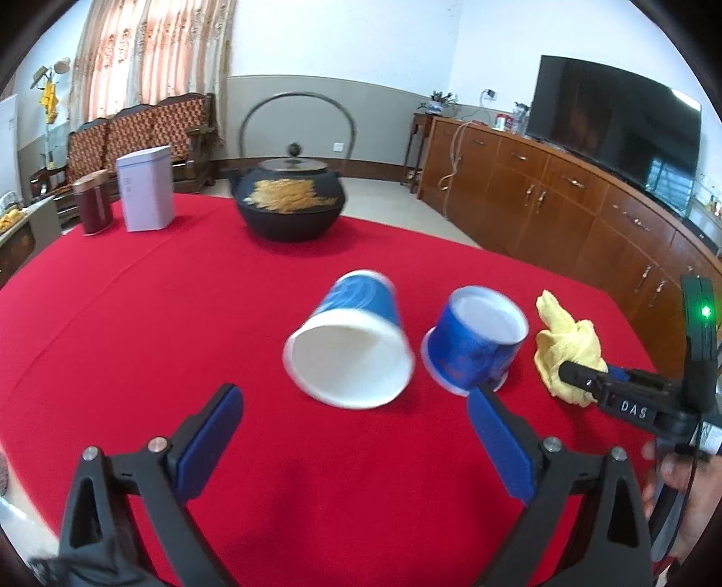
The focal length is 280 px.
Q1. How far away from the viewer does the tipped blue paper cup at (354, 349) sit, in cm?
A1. 15.2 cm

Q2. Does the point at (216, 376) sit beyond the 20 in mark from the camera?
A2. Nope

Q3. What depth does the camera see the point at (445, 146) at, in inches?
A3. 67.6 in

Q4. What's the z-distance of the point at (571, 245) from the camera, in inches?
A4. 38.3 in

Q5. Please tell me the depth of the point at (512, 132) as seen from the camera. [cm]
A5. 140.2 cm

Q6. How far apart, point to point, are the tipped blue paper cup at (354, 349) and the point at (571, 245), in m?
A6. 1.347 m

